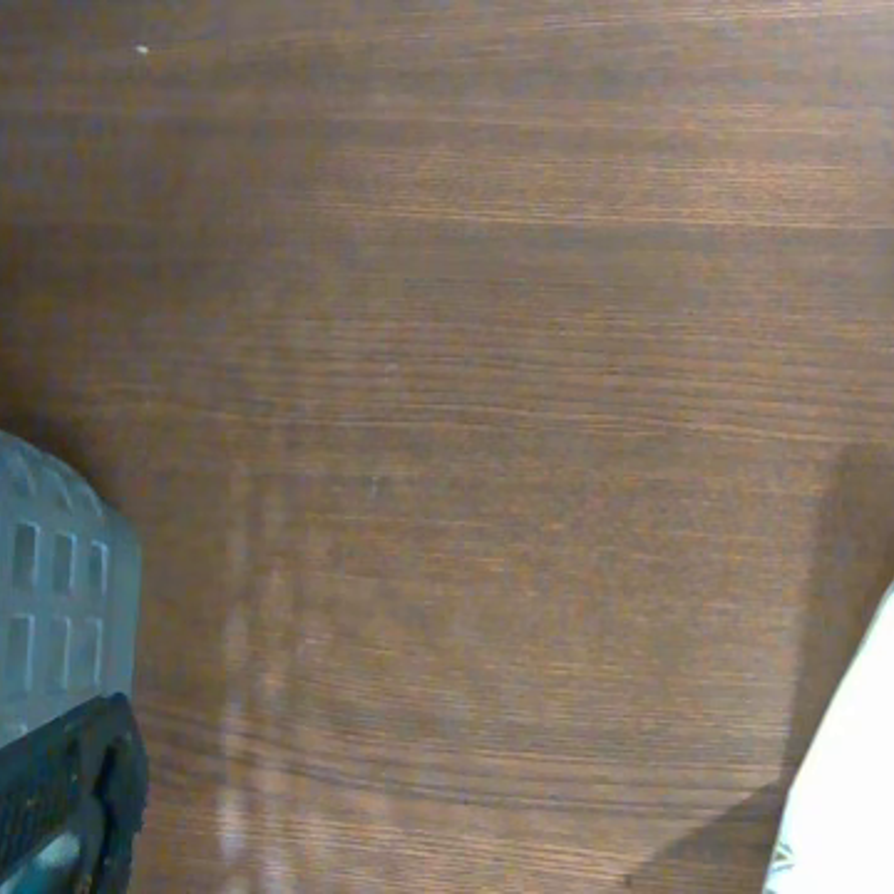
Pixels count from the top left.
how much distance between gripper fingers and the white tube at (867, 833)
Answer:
260 millimeters.
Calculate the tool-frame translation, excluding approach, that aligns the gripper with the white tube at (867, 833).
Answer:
Right 120 millimeters; down 187 millimeters.
